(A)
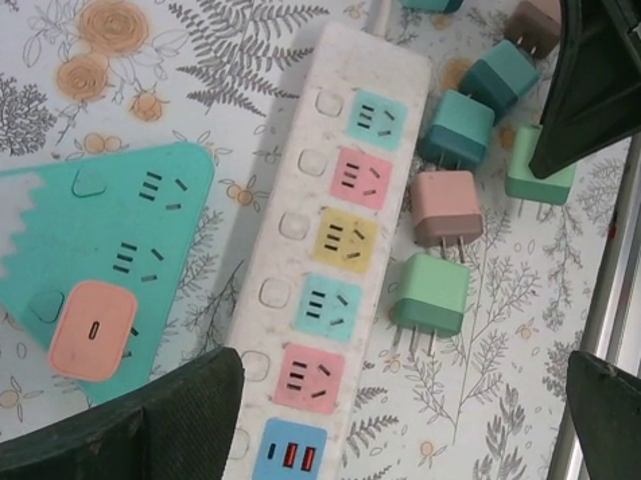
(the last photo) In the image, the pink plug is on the right.
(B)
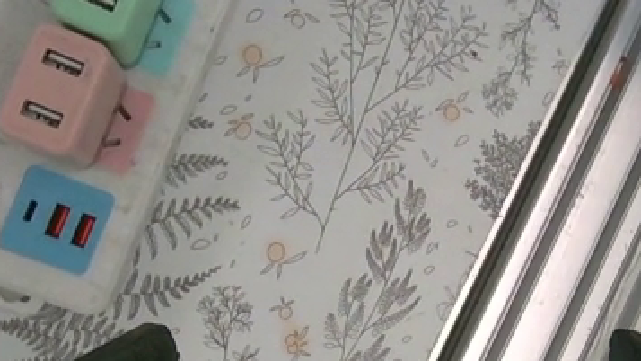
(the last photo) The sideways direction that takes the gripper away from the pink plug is right.
